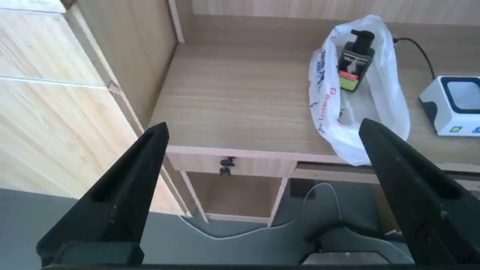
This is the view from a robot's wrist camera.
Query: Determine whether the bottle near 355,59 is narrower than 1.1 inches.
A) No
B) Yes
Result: A)
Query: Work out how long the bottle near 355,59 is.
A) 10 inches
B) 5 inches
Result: B)
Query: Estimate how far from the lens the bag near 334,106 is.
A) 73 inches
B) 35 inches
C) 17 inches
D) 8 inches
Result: C)
